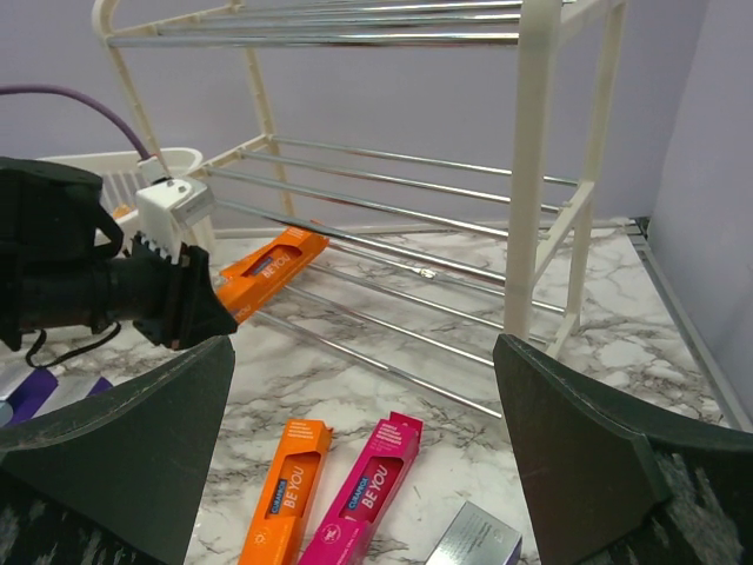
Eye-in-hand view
[request] Hey, the place where the pink carton at column 344, row 536 is: how would the orange carton at column 280, row 517 have to move to get there, in the camera's left/right, up/down and forward/back? Report lengths in mm.
[reply] right by 55 mm / down by 3 mm / back by 24 mm
[request] The pink carton at column 344, row 536 is the destination. Which way should the silver carton at column 477, row 540 be pushed: left or right?
[reply] left
